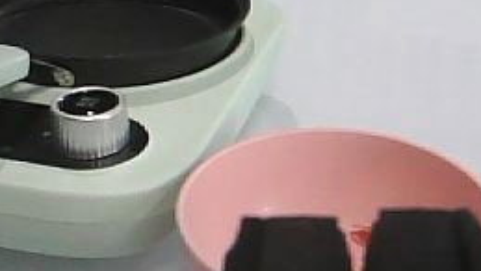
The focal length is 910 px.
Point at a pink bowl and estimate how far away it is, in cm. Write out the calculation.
Pixel: (338, 173)
Endpoints: (177, 222), (478, 181)
Apparent size = sqrt((478 - 177)^2 + (222 - 181)^2) = 304 px
True size: about 13.1 cm
Depth = focal length * true size / apparent size = 910 * 13.1 / 304 = 39.2 cm
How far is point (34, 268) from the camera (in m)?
0.412
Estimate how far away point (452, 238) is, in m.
0.106
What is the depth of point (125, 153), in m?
0.394
